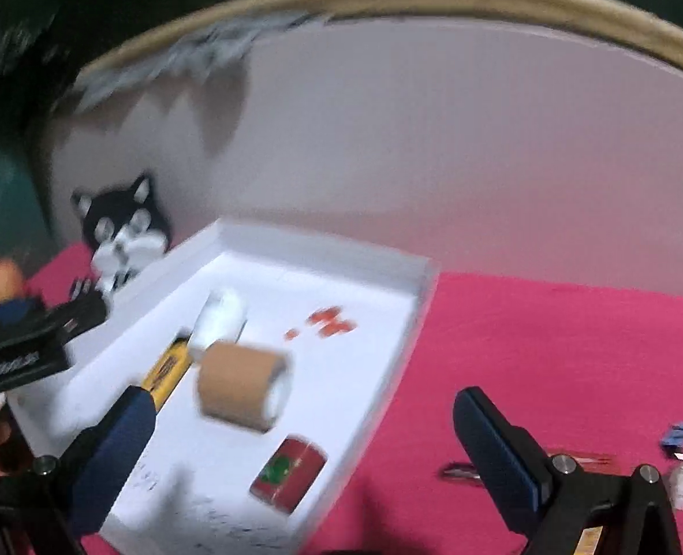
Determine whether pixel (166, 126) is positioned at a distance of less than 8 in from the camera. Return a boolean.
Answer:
false
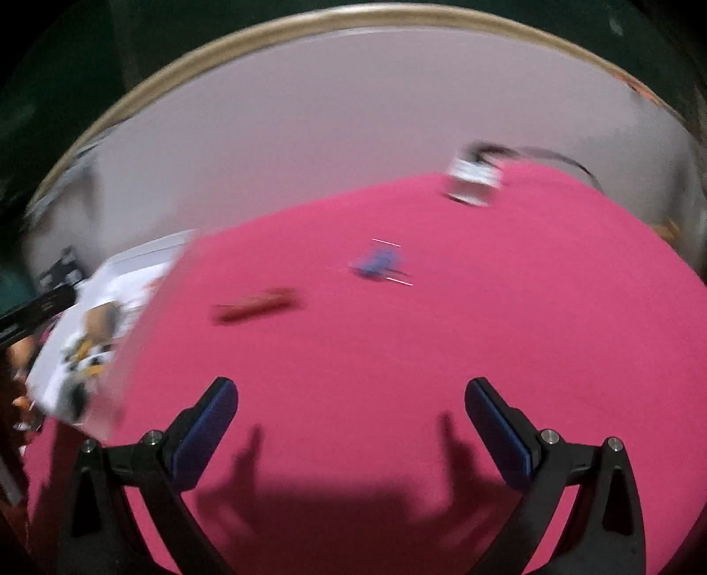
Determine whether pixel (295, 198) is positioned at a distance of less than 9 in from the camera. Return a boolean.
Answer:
false
